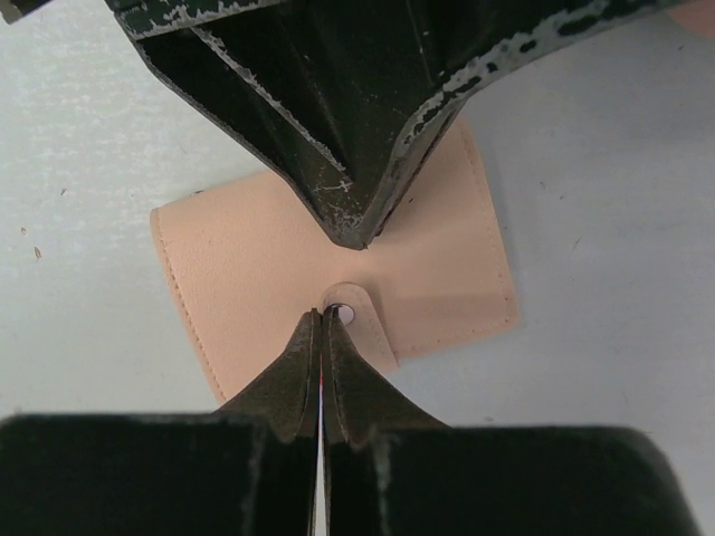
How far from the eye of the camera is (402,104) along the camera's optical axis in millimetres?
78

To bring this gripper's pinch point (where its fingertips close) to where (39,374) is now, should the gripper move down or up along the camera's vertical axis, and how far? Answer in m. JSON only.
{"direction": "down", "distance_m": 0.024}

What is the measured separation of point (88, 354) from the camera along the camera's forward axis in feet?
0.578

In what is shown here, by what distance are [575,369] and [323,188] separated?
0.448 ft

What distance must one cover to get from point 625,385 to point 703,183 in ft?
0.271

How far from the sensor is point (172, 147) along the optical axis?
0.520 feet

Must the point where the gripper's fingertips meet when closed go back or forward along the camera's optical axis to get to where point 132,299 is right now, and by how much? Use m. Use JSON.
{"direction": "forward", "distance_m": 0.023}

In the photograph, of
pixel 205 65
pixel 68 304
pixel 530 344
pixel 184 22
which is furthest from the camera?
pixel 530 344

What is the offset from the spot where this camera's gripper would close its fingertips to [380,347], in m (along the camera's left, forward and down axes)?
(-0.019, 0.007, 0.009)

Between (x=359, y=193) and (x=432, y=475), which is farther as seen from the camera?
(x=359, y=193)

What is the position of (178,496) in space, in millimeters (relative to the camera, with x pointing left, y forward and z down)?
(11, 29, 14)

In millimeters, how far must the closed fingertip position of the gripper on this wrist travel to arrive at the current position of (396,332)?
26

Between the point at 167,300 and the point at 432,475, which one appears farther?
the point at 167,300

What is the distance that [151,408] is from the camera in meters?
0.185

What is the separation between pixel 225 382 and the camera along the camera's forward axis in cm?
15.6

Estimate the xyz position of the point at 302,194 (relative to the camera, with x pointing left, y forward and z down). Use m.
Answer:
(0.015, 0.129, -0.020)

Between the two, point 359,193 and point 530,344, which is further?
point 530,344

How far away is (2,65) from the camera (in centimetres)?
14.6

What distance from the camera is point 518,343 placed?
0.192 metres

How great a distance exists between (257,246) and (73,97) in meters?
0.079

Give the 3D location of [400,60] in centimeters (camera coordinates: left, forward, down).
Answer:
(-0.6, 7.2, -3.1)

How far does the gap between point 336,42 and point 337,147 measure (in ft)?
0.083

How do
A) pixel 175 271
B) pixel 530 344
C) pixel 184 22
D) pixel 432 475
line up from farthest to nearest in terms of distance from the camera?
1. pixel 530 344
2. pixel 175 271
3. pixel 184 22
4. pixel 432 475

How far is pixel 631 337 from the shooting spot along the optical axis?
7.70 inches

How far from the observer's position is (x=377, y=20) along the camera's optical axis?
0.071 meters

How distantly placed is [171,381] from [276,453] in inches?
6.30

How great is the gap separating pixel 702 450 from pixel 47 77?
0.293 metres
